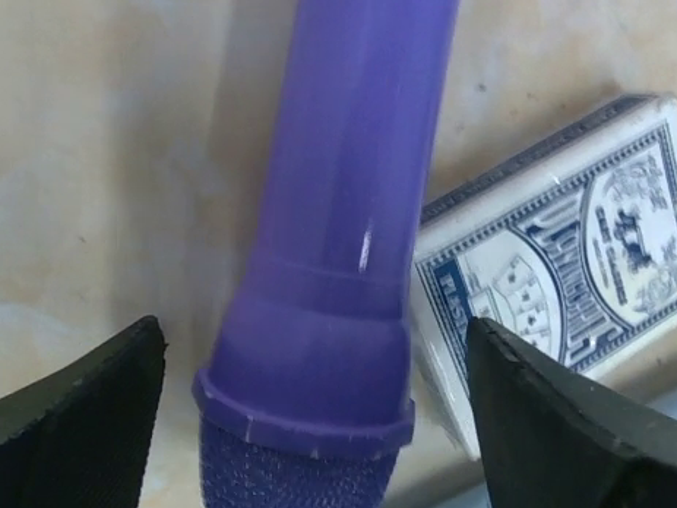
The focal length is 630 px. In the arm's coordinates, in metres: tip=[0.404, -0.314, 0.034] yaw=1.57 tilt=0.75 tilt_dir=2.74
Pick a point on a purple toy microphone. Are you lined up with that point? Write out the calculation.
Purple toy microphone: pixel (301, 382)
Spot straight below the gripper: (314, 334)
Offset right in the image ≈ -0.013 m
Offset up in the image ≈ 0.000 m
Image right, in the arm's axes = (cos(yaw), sin(yaw)) = (cos(1.57), sin(1.57)) = (0.001, 1.000)
Image up, in the arm's axes = (-sin(yaw), cos(yaw)) = (-1.000, 0.001)
Move = offset right × image right + offset up × image up = -0.013 × (0.001, 1.000) + 0.000 × (-1.000, 0.001) = (0.000, -0.013) m
Goal = tip + move = (0.404, -0.314) + (0.000, -0.013) = (0.404, -0.327) m
Length of the move = √(0.000² + (-0.013)²) = 0.013 m
Lined up (within 0.02 m)? 0.013 < 0.02, so yes
